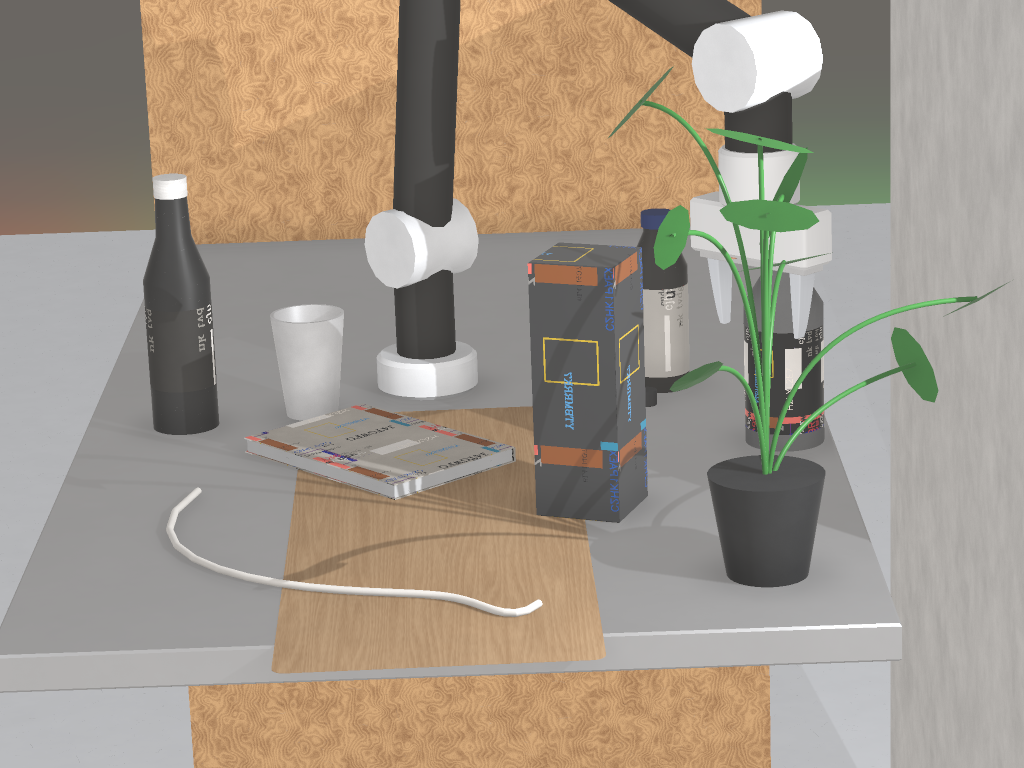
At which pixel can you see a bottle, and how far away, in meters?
(179, 319), 2.690 meters

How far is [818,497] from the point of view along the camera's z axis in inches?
89.73

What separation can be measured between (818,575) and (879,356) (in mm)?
3536

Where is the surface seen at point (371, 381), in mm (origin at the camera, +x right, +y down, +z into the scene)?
(-133, -2, 2865)

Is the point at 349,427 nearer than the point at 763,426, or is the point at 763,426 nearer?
the point at 763,426

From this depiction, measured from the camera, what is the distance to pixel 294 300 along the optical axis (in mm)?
3170

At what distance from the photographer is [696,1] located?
2452mm

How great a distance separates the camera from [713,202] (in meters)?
2.483

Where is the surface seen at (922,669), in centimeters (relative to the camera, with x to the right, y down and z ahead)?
(45.0, 31.3, 330.6)

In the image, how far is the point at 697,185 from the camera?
3.414 meters

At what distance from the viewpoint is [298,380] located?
2.734 m

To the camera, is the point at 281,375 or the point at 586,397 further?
the point at 281,375

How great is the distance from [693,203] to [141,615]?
58.2 cm

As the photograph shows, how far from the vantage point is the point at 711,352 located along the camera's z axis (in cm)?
292.0

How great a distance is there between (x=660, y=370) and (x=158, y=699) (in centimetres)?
166.3

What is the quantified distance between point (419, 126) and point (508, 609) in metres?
0.638

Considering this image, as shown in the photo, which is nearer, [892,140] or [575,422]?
[575,422]

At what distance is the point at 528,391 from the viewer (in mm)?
2814
